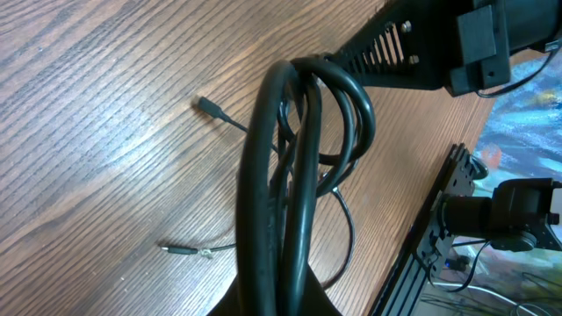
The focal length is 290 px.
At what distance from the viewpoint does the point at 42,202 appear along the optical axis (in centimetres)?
22.7

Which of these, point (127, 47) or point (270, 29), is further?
point (270, 29)

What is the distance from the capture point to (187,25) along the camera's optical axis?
0.990 feet

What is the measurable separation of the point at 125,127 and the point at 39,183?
7.9 centimetres

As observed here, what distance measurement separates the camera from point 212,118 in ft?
1.01

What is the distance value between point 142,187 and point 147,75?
0.11 meters

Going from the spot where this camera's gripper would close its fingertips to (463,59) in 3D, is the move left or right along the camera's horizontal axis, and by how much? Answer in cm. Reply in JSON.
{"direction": "right", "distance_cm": 10.0}

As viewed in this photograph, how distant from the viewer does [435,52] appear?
175mm

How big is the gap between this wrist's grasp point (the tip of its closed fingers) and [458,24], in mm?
150

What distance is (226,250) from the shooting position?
30.1 centimetres

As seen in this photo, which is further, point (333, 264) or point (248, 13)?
point (333, 264)

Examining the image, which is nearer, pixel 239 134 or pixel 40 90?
pixel 40 90

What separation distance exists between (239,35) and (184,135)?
0.14 m

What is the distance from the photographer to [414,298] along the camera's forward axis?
42.0cm

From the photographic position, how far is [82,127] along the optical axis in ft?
0.81

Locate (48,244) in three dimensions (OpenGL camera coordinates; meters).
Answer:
(-0.187, -0.069, -0.226)

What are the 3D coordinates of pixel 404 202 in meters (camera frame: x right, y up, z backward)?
(0.197, -0.071, -0.457)

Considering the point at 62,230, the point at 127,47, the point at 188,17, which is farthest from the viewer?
the point at 188,17

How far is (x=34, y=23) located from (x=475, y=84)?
0.33 m

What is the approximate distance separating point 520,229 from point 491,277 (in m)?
1.45

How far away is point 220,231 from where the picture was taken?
0.984ft

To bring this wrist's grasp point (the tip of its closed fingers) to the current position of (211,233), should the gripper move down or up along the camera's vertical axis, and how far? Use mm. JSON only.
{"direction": "down", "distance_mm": 44}

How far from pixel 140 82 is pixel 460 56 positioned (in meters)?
0.26

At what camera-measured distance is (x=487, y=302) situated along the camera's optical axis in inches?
46.67

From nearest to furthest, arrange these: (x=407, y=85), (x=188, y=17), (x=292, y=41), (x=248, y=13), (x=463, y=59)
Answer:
(x=463, y=59) → (x=407, y=85) → (x=188, y=17) → (x=248, y=13) → (x=292, y=41)

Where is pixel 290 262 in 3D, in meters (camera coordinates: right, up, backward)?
(0.002, -0.022, -0.060)

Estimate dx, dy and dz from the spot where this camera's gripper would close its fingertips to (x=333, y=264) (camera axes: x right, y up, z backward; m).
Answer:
(0.068, -0.105, -0.277)
